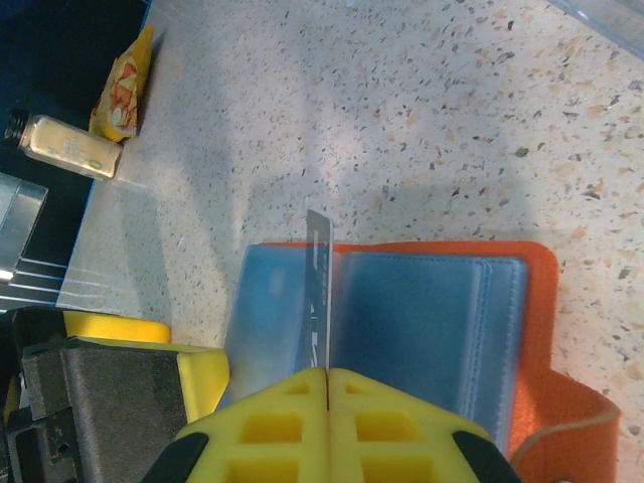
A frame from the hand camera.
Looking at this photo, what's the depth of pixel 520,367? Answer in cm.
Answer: 9.9 cm.
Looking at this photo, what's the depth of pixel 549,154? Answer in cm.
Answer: 11.3 cm.
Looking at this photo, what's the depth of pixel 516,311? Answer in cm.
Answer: 10.1 cm.
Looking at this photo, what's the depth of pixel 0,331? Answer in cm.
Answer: 17.1 cm.
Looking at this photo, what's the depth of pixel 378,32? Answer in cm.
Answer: 18.1 cm.
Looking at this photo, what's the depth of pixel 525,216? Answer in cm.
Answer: 11.4 cm.
